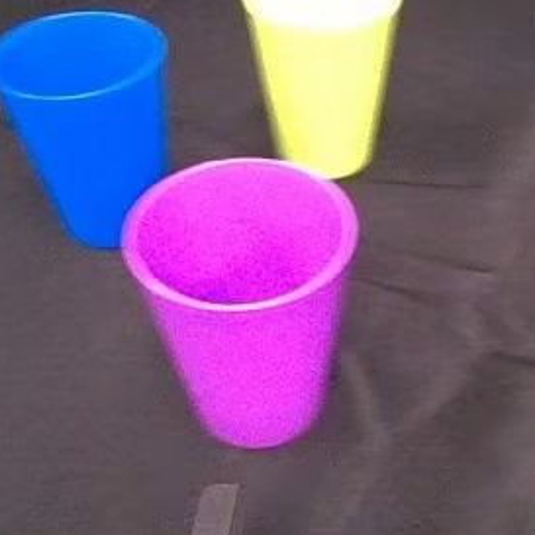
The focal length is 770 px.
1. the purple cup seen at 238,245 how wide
Around 58 mm across.
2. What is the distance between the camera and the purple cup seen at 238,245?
Its depth is about 260 mm.
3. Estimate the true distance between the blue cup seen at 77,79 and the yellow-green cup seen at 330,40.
Looks like 109 mm.
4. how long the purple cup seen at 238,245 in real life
That's around 88 mm.
